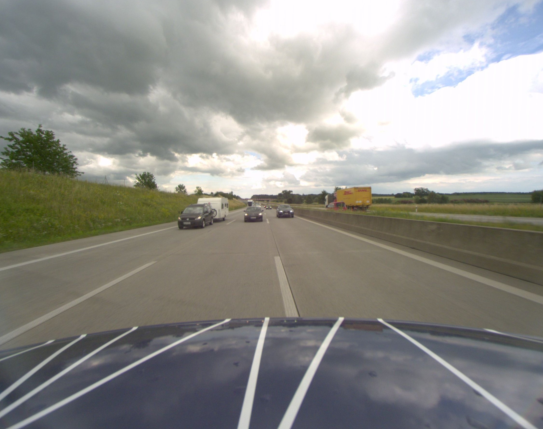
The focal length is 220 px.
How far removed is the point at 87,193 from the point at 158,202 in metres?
13.0

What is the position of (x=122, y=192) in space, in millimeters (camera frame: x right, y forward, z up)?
(-21301, 30913, 3195)

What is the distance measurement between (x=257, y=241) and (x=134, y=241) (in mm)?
6292

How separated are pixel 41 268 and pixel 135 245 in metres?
3.46

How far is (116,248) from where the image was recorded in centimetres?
929

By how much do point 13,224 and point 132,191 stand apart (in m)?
23.4

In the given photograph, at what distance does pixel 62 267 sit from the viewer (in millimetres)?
6420

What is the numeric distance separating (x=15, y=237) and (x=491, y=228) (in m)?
20.8

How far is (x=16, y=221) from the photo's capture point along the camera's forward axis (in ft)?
41.9

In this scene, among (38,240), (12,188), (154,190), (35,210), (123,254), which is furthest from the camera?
(154,190)

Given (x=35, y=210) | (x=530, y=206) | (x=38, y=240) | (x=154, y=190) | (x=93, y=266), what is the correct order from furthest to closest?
(x=154, y=190), (x=530, y=206), (x=35, y=210), (x=38, y=240), (x=93, y=266)

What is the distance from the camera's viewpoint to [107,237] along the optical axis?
12885 mm

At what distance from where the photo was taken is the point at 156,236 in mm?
12528

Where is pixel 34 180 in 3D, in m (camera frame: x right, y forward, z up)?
(-21.56, 19.54, 3.05)

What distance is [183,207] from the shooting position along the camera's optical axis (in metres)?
42.8

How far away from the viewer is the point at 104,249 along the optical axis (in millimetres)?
9041

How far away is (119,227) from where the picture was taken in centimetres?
1932

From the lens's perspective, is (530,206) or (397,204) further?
(397,204)

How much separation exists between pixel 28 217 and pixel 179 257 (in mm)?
14061

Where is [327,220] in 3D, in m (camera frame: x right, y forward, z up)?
(4.29, 16.91, -0.47)

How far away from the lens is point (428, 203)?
37478 mm

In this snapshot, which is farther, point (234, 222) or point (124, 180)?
point (124, 180)

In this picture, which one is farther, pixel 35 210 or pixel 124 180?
pixel 124 180
